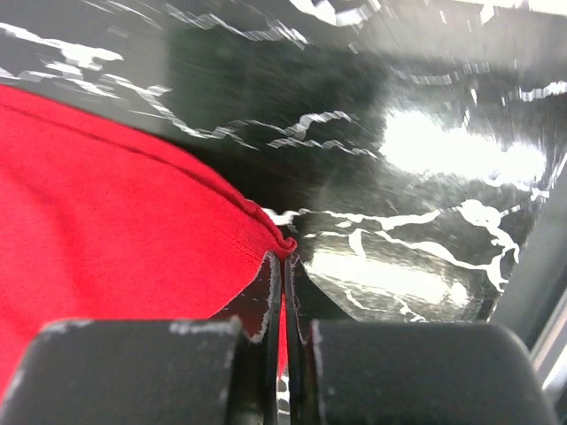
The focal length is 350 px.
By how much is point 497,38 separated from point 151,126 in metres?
0.18

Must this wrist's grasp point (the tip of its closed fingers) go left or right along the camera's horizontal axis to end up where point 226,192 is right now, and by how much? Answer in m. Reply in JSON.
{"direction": "left", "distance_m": 0.032}

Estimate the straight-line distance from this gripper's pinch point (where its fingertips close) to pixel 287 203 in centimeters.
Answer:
5.2

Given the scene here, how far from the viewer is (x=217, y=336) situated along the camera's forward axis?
0.03 metres

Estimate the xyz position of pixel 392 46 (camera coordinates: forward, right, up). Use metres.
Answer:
(0.159, 0.049, 0.079)

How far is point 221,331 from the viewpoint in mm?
34

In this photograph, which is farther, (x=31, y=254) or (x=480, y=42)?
(x=31, y=254)

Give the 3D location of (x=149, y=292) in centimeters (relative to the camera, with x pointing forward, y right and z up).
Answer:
(21.0, -8.4, -4.6)

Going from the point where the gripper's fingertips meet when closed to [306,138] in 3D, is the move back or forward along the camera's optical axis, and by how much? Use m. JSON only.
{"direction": "forward", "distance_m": 0.031}

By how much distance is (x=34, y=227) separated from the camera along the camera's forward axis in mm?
213

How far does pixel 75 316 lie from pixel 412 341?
24.8 centimetres

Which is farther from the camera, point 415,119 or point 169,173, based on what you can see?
point 169,173

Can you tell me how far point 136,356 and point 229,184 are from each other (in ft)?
0.54

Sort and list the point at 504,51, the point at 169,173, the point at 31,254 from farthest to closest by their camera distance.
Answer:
the point at 31,254
the point at 169,173
the point at 504,51

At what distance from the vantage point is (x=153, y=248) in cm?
20.4

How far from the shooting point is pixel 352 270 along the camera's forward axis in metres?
0.20

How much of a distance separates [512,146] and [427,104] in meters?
0.04

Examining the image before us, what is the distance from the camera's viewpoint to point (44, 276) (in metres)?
0.22

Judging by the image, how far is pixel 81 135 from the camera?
0.20 m

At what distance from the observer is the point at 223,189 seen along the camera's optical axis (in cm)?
19.2

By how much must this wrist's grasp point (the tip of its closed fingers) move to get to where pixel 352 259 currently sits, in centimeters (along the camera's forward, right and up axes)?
(4.9, 3.9, -0.5)

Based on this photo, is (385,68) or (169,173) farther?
(169,173)

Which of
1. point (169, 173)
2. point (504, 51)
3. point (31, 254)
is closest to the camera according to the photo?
point (504, 51)

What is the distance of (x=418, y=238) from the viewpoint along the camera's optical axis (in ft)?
0.61

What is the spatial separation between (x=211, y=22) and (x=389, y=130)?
4.06 inches

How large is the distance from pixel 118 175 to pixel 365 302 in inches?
6.38

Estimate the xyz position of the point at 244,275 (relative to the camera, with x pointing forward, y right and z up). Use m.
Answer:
(0.198, -0.024, -0.034)
